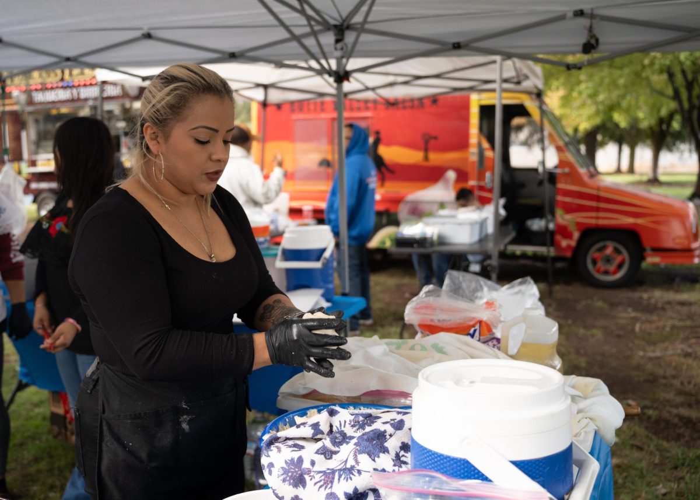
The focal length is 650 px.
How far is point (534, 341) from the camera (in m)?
2.44
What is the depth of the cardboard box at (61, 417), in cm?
428.5
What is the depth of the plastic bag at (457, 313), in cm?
257.8
